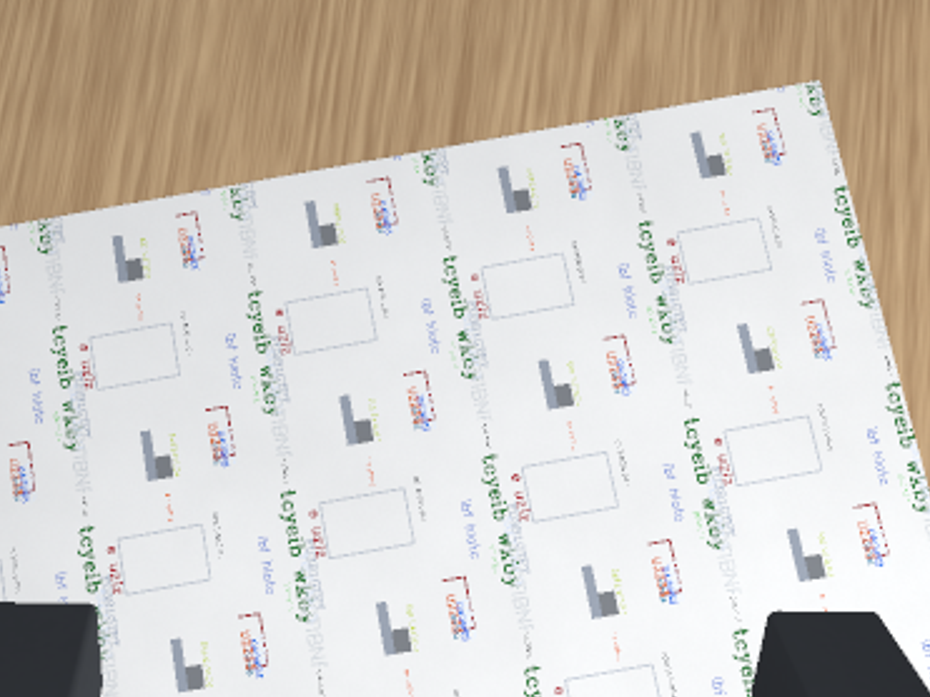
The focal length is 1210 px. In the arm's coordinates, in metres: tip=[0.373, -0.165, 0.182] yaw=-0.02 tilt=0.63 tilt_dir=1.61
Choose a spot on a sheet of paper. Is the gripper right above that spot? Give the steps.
Sheet of paper: pixel (417, 510)
Spot straight below the gripper: (381, 519)
Gap right in the image ~ 0.011 m
Gap up in the image ~ 0.003 m
Image right, in the arm's axes = (cos(yaw), sin(yaw)) = (cos(-0.02), sin(-0.02)) = (1.000, -0.020)
Image up, in the arm's axes = (-sin(yaw), cos(yaw)) = (0.020, 1.000)
Move = gap right * image right + gap up * image up = 0.011 * (1.000, -0.020) + 0.003 * (0.020, 1.000) = (0.011, 0.003) m
Goal = tip + move = (0.373, -0.165) + (0.011, 0.003) = (0.384, -0.162) m
Length of the move = sqrt(0.011**2 + 0.003**2) = 0.011 m
Lined up (within 0.02 m)? 0.011 < 0.02, so yes
